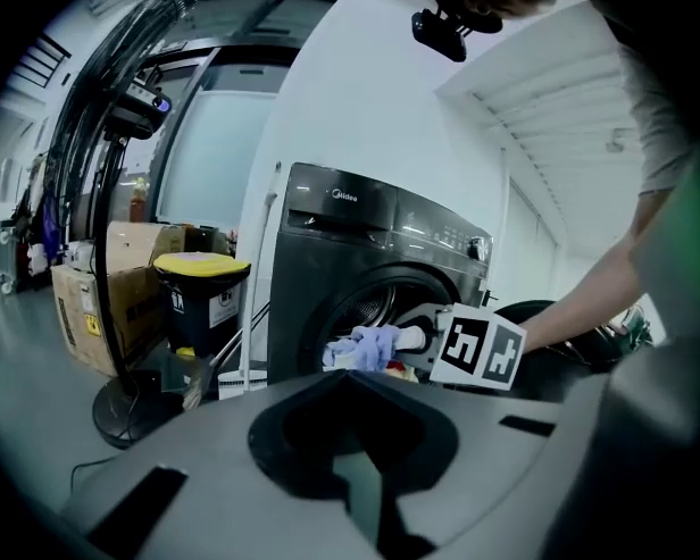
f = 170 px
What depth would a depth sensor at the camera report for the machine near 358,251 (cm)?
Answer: 31.8
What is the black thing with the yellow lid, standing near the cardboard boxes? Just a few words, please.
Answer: A trash bin
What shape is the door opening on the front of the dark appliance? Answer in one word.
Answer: Round
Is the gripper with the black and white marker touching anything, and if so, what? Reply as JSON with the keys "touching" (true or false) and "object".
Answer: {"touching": true, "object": "light purple cloth"}
